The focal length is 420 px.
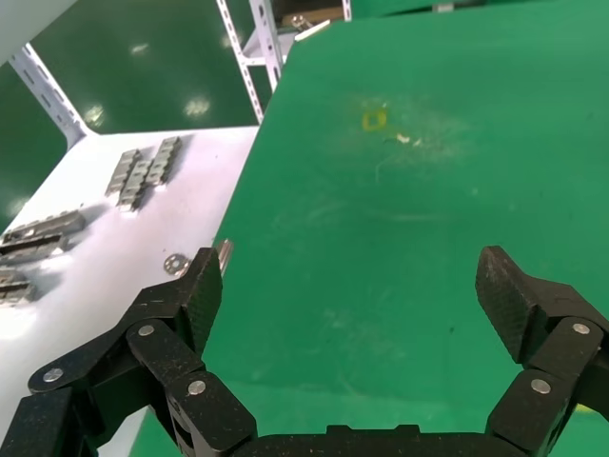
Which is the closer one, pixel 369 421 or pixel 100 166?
pixel 369 421

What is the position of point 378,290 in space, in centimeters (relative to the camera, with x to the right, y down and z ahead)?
(6.9, 5.8, 38.2)

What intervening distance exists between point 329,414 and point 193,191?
529 millimetres

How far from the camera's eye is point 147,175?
0.782 m

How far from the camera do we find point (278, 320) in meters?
0.375

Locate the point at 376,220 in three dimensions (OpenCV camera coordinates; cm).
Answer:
(7.8, -0.9, 44.6)

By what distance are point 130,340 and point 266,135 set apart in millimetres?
502

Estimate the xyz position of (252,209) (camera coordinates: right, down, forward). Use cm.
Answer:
(-6.0, -2.2, 48.7)

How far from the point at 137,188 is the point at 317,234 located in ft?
1.397

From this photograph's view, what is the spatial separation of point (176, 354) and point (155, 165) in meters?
0.749

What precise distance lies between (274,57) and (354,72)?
155 mm

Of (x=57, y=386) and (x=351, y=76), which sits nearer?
(x=57, y=386)

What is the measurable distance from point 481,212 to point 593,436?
223mm

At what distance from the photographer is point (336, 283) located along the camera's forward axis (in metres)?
0.395

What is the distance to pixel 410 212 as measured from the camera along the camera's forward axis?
0.445 meters

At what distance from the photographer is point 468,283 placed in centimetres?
37.2

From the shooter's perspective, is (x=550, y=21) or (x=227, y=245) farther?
(x=550, y=21)

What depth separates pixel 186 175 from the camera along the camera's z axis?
0.775m

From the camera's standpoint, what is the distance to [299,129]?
58.0cm

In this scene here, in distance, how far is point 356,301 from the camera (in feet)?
1.238

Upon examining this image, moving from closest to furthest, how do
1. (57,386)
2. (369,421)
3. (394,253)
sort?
(57,386), (369,421), (394,253)

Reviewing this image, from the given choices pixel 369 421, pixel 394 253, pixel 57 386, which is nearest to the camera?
pixel 57 386

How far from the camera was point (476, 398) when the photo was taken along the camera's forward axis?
11.91 inches
